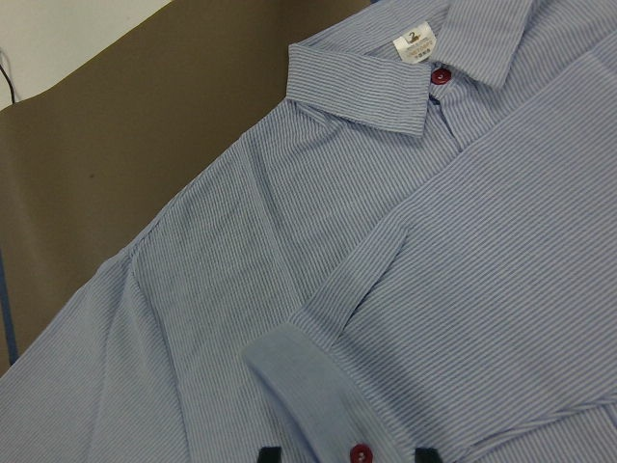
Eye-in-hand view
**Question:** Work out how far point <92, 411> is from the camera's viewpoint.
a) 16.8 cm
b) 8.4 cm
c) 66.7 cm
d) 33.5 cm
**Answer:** d

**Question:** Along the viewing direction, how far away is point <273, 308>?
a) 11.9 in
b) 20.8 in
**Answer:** a

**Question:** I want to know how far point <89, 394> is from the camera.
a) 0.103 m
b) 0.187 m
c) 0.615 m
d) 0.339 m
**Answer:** d

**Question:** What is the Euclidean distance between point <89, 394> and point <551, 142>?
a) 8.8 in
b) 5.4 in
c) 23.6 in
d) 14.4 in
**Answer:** d

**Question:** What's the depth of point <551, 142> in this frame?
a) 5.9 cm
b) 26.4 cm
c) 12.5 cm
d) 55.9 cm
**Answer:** b

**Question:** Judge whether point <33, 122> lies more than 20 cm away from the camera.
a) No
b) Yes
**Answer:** b

